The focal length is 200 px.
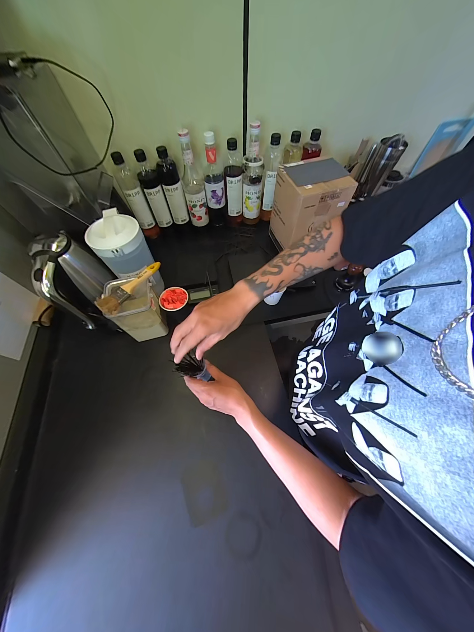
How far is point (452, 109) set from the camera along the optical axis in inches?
28.62

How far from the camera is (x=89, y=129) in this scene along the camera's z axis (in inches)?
20.51

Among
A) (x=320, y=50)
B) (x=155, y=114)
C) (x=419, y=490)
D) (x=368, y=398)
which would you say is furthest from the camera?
(x=155, y=114)

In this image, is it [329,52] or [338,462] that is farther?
[329,52]

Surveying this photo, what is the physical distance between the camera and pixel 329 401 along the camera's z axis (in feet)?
0.947

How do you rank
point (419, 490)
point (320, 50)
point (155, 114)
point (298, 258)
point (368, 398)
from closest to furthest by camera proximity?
point (419, 490) → point (368, 398) → point (298, 258) → point (320, 50) → point (155, 114)

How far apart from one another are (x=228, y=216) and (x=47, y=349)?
0.761 metres

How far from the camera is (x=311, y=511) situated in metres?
0.308

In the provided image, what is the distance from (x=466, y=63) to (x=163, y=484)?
57.99 inches

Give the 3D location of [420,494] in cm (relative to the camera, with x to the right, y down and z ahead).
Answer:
(15.1, 14.7, 16.6)

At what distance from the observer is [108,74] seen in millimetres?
453

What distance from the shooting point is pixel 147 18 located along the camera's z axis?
1.077 ft

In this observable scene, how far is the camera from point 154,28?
34.1cm

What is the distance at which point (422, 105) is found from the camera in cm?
74.0

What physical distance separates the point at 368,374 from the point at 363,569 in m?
0.215

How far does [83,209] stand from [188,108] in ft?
1.268

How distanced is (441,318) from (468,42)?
40.40 inches

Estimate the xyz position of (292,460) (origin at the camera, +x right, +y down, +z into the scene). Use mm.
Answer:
(97, 252, 352)

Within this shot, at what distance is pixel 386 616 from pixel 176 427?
1.366 feet

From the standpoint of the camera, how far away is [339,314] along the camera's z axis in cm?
38.3

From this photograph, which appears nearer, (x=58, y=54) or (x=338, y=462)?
(x=338, y=462)

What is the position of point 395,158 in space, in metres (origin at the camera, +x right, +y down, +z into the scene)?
(0.543, -0.538, 0.688)
